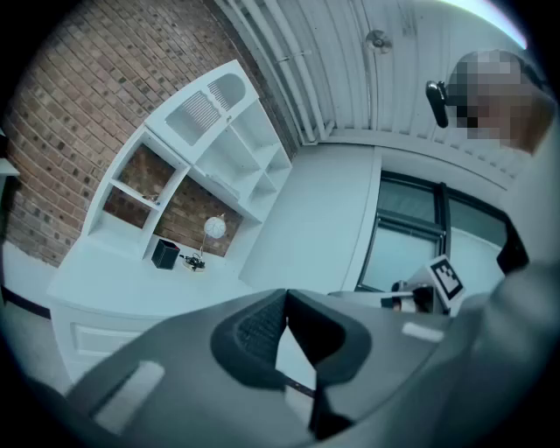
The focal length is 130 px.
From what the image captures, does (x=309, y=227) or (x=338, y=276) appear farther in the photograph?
(x=309, y=227)

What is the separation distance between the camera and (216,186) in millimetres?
705

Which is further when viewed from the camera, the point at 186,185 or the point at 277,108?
the point at 277,108

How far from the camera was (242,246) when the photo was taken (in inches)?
42.81

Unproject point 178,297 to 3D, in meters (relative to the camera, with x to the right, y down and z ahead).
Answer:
(-0.409, 0.290, 0.394)

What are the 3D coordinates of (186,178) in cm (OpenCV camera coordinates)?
(-66.2, -30.4, 75.8)

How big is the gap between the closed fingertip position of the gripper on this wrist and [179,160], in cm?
69.9

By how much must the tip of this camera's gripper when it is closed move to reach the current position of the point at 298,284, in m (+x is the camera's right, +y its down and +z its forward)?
(0.116, 0.465, 0.942)

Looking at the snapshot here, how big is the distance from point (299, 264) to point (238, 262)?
0.52 m

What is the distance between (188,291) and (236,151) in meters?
0.89

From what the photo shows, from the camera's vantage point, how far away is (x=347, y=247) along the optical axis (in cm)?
105.7

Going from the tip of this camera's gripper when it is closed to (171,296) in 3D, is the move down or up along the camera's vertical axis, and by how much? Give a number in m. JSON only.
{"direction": "down", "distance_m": 0.223}

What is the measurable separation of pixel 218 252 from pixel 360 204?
4.656ft

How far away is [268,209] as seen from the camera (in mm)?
1146

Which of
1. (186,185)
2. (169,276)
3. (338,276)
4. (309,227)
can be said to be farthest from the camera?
(309,227)

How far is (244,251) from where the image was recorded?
3.478 feet

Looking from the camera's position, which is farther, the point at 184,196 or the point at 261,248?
the point at 261,248

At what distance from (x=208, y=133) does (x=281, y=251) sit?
41.55 inches

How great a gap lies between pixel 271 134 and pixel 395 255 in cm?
166.3

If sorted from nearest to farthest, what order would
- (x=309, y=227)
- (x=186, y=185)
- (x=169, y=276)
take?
(x=169, y=276) < (x=186, y=185) < (x=309, y=227)

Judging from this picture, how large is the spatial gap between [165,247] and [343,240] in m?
1.22

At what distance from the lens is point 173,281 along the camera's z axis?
0.46 m

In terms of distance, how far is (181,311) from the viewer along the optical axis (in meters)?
0.34

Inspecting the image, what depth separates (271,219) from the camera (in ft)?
4.65

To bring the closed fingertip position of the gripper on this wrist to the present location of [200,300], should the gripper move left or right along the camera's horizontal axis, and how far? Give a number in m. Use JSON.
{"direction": "left", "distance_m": 0.370}

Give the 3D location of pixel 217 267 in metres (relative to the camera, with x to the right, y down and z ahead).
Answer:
(-0.544, 0.359, 0.985)

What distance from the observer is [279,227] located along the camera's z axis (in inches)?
52.64
